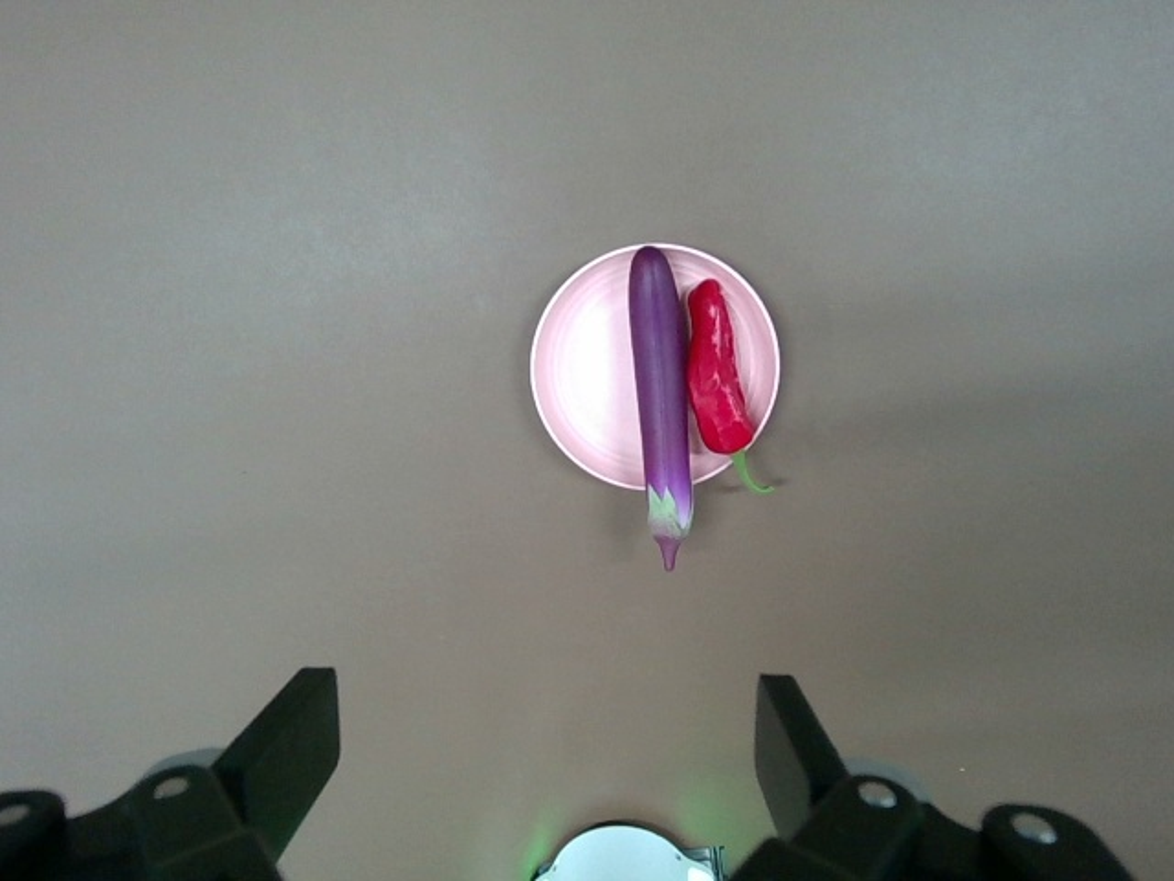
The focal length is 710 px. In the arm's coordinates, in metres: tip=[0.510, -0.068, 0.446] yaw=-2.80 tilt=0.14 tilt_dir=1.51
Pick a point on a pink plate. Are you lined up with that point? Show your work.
Pink plate: at (580, 356)
Going straight down, the gripper lands at: (608, 411)
Gap right in the image ≈ -0.022 m
Gap up in the image ≈ 0.045 m
Image right, in the arm's axes = (cos(yaw), sin(yaw)) = (cos(-2.80), sin(-2.80)) = (-0.942, -0.335)
Image up, in the arm's axes = (-sin(yaw), cos(yaw)) = (0.335, -0.942)
Move = gap right × image right + gap up × image up = -0.022 × (-0.942, -0.335) + 0.045 × (0.335, -0.942) = (0.036, -0.035) m
Goal = tip + move = (0.510, -0.068) + (0.036, -0.035) = (0.546, -0.103) m
Length of the move = √(0.036² + (-0.035)²) = 0.050 m
Lined up (within 0.02 m)? 0.050 ≥ 0.02, so no
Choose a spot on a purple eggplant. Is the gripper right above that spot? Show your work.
Purple eggplant: at (653, 303)
Going straight down, the gripper lands at: (608, 411)
Gap right in the image ≈ 0.037 m
Gap up in the image ≈ 0.088 m
Image right, in the arm's axes = (cos(yaw), sin(yaw)) = (cos(-2.80), sin(-2.80)) = (-0.942, -0.335)
Image up, in the arm's axes = (-sin(yaw), cos(yaw)) = (0.335, -0.942)
Move = gap right × image right + gap up × image up = 0.037 × (-0.942, -0.335) + 0.088 × (0.335, -0.942) = (-0.005, -0.095) m
Goal = tip + move = (0.510, -0.068) + (-0.005, -0.095) = (0.505, -0.163) m
Length of the move = √((-0.005)² + (-0.095)²) = 0.095 m
Lined up (within 0.02 m)? 0.095 ≥ 0.02, so no
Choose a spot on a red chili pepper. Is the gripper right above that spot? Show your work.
Red chili pepper: at (716, 390)
Going straight down, the gripper lands at: (608, 411)
Gap right in the image ≈ 0.084 m
Gap up in the image ≈ 0.022 m
Image right, in the arm's axes = (cos(yaw), sin(yaw)) = (cos(-2.80), sin(-2.80)) = (-0.942, -0.335)
Image up, in the arm's axes = (-sin(yaw), cos(yaw)) = (0.335, -0.942)
Move = gap right × image right + gap up × image up = 0.084 × (-0.942, -0.335) + 0.022 × (0.335, -0.942) = (-0.072, -0.049) m
Goal = tip + move = (0.510, -0.068) + (-0.072, -0.049) = (0.438, -0.117) m
Length of the move = √((-0.072)² + (-0.049)²) = 0.087 m
Lined up (within 0.02 m)? 0.087 ≥ 0.02, so no
